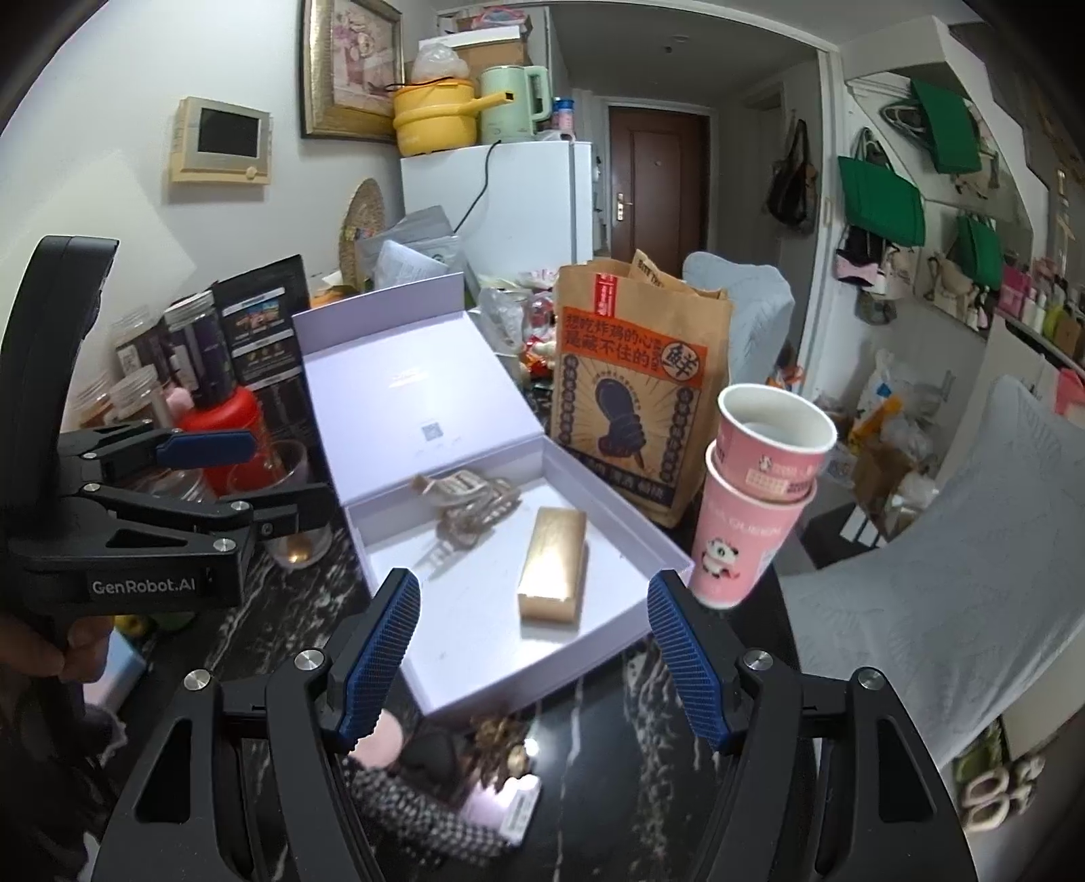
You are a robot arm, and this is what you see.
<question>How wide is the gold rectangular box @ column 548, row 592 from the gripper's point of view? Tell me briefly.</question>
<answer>4.5 centimeters</answer>
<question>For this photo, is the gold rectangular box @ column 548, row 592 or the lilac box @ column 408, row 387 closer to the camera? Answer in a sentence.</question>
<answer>The gold rectangular box is closer to the camera.</answer>
